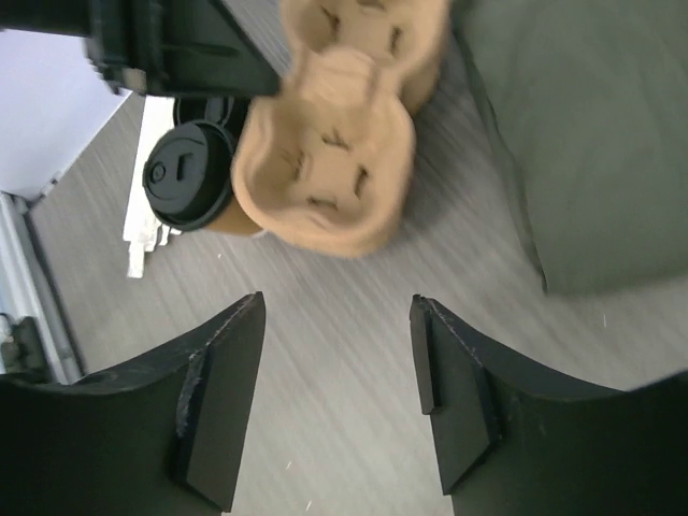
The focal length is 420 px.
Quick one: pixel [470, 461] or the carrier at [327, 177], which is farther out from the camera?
The carrier at [327, 177].
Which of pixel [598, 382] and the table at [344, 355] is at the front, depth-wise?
Pixel [598, 382].
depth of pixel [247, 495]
About 36.3 cm.
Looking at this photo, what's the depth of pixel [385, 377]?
About 33.0 cm.
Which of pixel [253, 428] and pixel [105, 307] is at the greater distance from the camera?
Pixel [105, 307].
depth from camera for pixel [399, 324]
About 33.2 cm.
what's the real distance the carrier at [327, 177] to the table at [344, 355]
About 14.6 cm.
